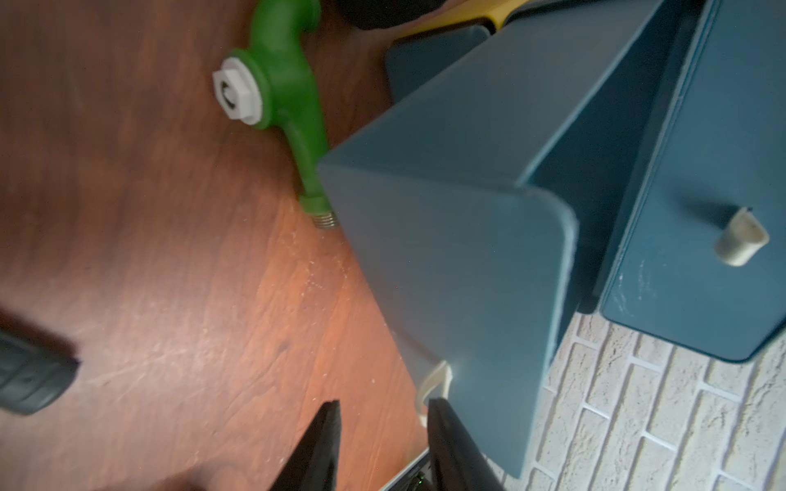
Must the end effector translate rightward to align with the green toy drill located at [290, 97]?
No
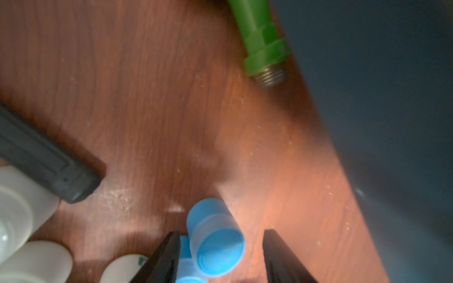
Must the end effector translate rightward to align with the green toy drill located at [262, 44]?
Yes
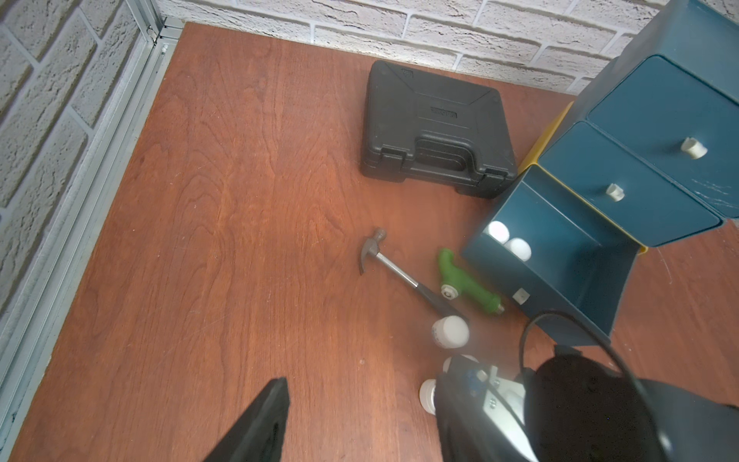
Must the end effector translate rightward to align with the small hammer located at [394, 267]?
Yes
